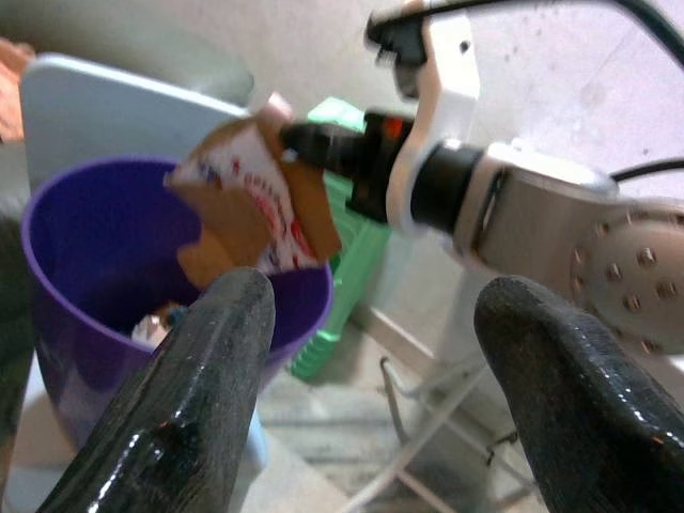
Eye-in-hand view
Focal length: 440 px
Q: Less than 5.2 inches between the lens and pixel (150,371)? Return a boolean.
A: true
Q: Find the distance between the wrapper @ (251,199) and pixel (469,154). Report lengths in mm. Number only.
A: 172
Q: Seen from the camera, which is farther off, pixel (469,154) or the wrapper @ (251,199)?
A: wrapper @ (251,199)
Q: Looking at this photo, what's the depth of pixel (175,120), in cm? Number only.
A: 51.6
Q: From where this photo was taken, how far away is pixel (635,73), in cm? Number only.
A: 85.3
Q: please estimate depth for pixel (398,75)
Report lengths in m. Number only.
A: 0.217
